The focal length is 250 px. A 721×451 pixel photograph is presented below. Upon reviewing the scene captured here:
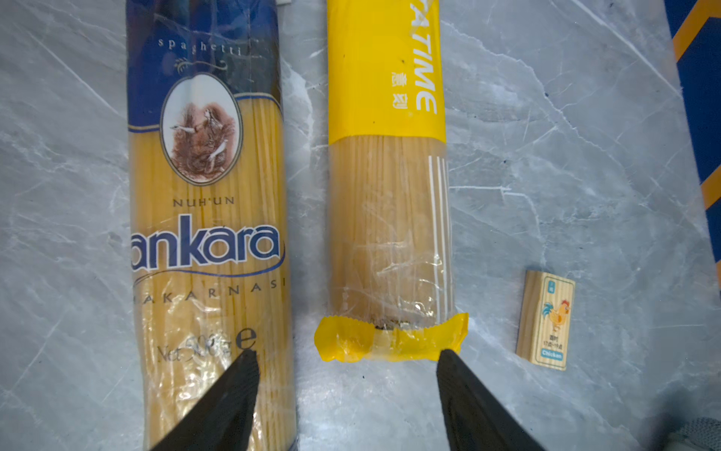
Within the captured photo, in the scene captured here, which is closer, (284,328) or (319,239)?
(284,328)

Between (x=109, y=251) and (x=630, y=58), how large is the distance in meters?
0.446

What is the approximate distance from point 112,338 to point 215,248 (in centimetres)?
8.0

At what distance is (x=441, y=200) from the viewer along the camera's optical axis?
0.491 ft

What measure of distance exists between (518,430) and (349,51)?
0.582 ft

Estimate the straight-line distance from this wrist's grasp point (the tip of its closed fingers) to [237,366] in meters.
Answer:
0.038

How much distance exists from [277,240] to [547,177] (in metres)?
0.218

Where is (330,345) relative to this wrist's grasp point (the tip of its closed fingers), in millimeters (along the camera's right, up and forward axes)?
(-11, -15, 45)

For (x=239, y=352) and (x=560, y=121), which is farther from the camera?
(x=560, y=121)

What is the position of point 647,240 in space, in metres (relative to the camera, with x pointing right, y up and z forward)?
(0.262, -0.019, 0.224)

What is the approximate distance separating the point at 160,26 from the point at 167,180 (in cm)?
7.9

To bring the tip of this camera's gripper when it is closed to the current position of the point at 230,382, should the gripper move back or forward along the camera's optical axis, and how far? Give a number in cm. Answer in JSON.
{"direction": "back", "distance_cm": 1.9}

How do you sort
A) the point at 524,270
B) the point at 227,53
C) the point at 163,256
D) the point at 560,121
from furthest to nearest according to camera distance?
the point at 560,121, the point at 524,270, the point at 227,53, the point at 163,256

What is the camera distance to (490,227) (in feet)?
0.636

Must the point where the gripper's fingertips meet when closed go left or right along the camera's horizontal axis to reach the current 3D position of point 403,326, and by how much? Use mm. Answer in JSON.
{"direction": "right", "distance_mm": 28}

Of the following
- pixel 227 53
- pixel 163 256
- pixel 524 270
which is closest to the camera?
pixel 163 256

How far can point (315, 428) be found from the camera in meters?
0.156

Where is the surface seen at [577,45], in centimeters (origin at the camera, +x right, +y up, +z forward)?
(20.6, 14.7, 23.0)

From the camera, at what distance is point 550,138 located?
0.699ft

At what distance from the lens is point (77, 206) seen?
0.143 m

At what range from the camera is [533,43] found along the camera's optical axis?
0.220 m

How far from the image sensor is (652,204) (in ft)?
0.751

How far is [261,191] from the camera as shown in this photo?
13.9 cm

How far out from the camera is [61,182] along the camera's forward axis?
142 millimetres

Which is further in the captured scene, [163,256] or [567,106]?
[567,106]

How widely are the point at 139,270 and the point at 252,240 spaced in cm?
5.2

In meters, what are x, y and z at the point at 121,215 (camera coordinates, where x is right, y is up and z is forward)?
(-0.134, 0.002, 0.147)
